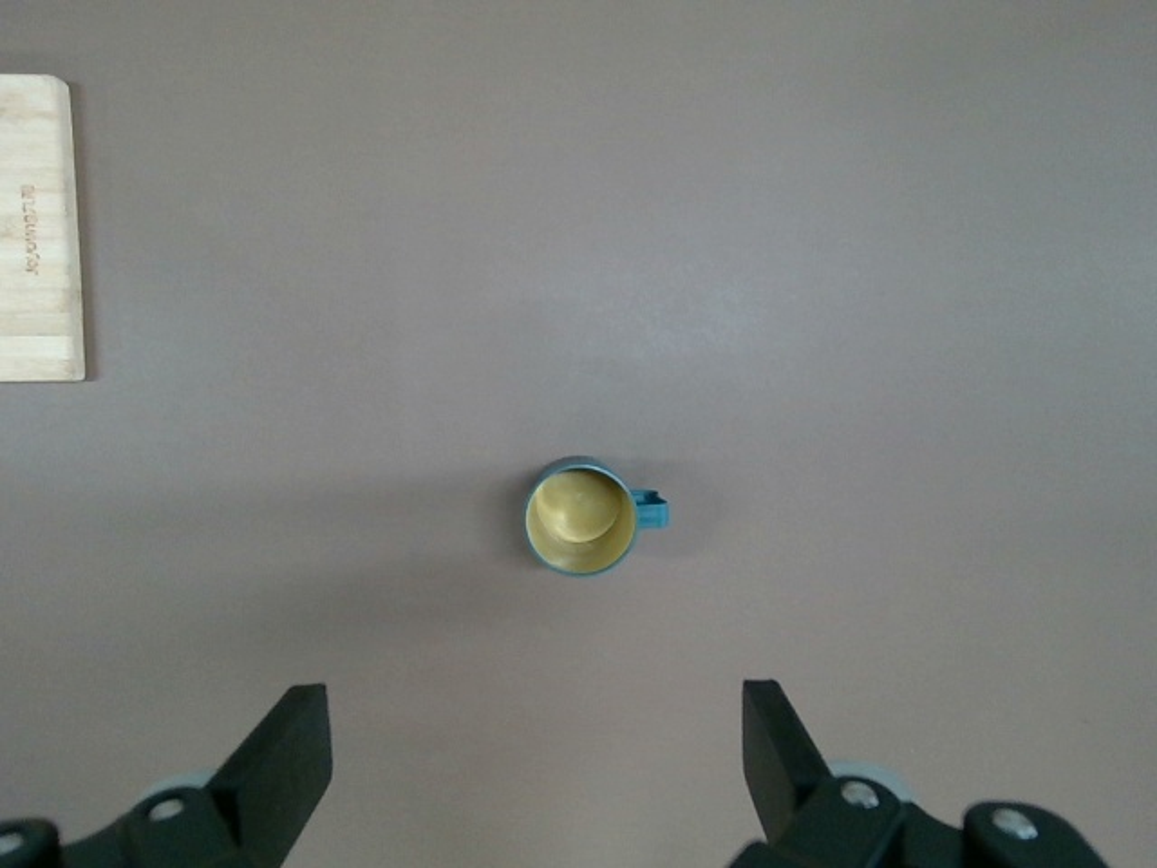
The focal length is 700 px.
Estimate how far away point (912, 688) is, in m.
0.613
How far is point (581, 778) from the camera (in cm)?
61.2
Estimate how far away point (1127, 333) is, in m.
0.596
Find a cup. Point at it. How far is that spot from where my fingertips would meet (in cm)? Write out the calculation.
Where the fingertips would meet: at (537, 691), depth: about 16.4 cm
Cup: at (584, 518), depth: about 59.0 cm
Ahead = object depth - fingertip depth = 59.0 - 16.4 = 42.6 cm
Right of the fingertips: about 1.2 cm
Down from the fingertips: about 0.8 cm
Total distance = sqrt(ahead^2 + right^2 + down^2) = sqrt(42.6^2 + 1.2^2 + 0.8^2) = 42.6 cm
